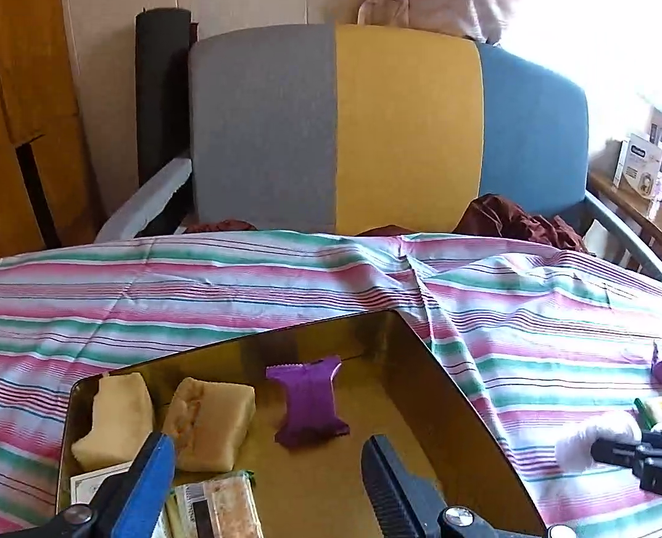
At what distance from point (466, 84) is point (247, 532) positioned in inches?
40.14

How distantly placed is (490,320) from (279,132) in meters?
0.715

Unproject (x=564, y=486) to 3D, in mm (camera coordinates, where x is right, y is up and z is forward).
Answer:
(201, -160, 228)

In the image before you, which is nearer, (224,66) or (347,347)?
(347,347)

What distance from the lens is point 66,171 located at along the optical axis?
1.017 meters

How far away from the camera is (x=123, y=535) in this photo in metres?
0.060

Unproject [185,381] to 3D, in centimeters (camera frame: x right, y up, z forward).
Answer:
(-11.1, -8.5, 26.5)

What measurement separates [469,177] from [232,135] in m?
0.615

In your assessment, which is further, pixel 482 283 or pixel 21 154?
pixel 21 154

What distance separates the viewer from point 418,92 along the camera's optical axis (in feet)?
2.852

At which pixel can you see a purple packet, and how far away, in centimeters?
[308, 401], 25.8 centimeters

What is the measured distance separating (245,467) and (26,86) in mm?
1199

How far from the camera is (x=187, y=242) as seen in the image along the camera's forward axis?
47.5cm

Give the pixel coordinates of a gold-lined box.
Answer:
(455, 395)

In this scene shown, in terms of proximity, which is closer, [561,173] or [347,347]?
[347,347]

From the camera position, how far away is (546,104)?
0.868m

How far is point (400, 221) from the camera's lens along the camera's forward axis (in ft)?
3.238

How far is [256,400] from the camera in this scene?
0.292m

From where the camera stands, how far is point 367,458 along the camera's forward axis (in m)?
0.109
